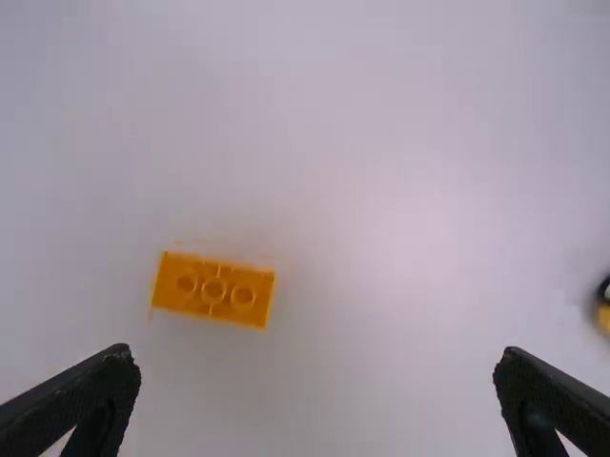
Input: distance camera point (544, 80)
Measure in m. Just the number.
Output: 0.220
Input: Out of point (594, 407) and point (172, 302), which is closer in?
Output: point (594, 407)
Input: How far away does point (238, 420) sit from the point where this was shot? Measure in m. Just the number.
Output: 0.217
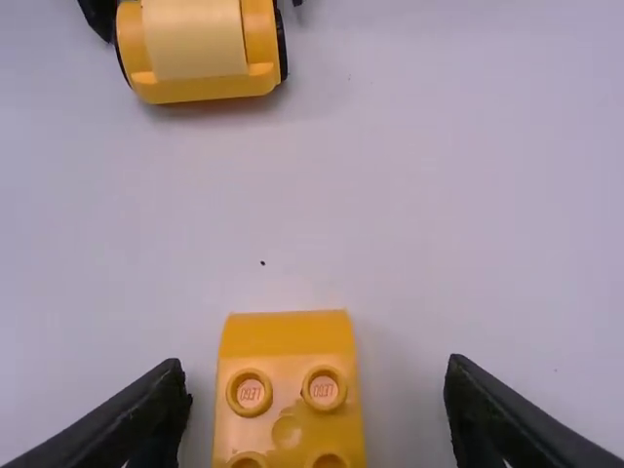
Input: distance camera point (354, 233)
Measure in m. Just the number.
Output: 0.127
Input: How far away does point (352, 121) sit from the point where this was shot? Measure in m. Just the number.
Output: 0.153
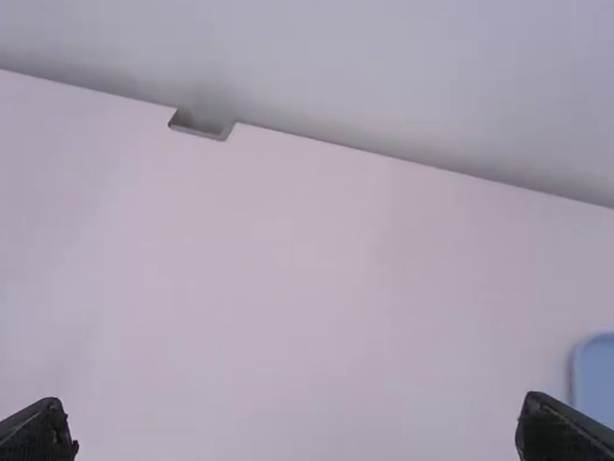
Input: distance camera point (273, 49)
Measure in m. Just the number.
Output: 0.435
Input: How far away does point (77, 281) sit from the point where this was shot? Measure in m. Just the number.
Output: 0.359
